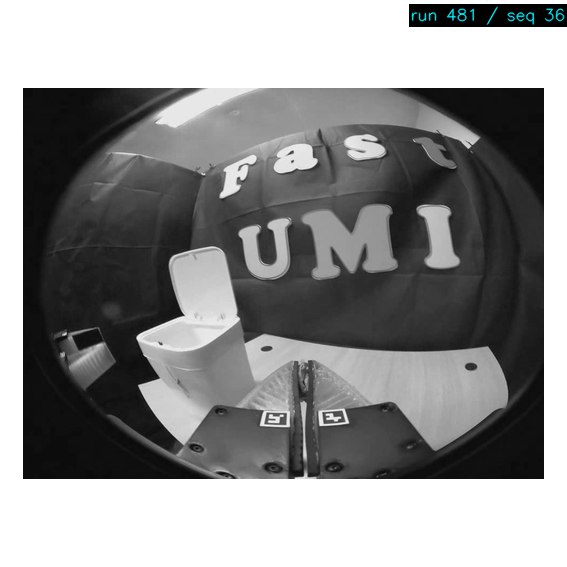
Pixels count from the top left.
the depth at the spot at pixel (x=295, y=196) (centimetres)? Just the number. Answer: 75.5
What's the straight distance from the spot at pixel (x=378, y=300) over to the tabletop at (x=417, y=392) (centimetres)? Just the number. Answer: 42.2
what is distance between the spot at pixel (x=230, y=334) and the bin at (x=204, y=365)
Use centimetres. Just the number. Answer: 8.9
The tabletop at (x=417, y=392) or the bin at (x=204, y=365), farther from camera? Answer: tabletop
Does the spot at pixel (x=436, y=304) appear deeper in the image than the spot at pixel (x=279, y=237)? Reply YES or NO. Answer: NO
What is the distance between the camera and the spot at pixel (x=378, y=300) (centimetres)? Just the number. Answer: 62.3
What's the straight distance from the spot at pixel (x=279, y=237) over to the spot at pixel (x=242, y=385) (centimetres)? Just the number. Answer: 68.9
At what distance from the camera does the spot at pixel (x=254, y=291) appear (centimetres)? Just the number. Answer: 90.0
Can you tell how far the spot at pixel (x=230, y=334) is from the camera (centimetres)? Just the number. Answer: 30.1
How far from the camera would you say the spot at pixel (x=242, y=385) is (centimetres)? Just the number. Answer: 32.4
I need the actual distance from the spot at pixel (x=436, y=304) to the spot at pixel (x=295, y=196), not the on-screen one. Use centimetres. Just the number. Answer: 80.9
